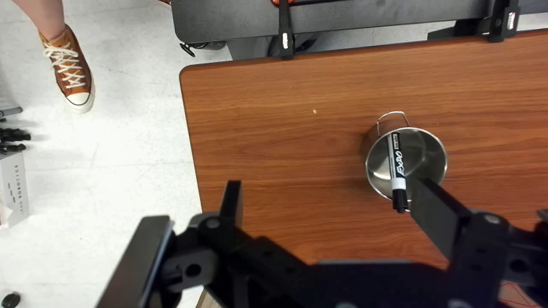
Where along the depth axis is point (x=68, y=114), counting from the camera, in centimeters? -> 137.4 centimeters.
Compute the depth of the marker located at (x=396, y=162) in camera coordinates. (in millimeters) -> 419 millimeters.
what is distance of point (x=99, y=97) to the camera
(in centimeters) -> 133.5 centimeters.
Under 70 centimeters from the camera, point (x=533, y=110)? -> Yes.
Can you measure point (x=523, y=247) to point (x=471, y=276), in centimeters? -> 4.1 centimeters.
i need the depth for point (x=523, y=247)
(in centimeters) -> 10.4 centimeters.
